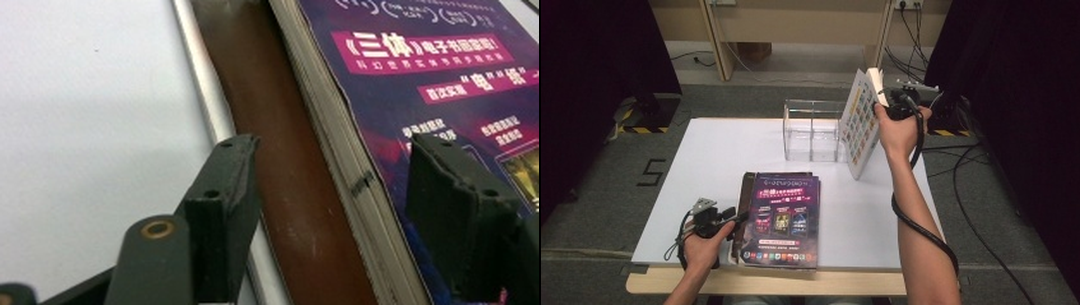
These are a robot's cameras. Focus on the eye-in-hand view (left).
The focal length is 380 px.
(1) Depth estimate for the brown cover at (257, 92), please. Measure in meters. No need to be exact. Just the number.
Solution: 0.15
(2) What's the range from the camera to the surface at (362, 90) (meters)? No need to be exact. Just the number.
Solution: 0.15
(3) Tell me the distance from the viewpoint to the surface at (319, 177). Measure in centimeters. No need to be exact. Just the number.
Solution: 13
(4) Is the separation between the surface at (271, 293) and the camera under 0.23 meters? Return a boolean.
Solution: True
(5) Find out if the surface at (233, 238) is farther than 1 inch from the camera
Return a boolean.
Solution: True
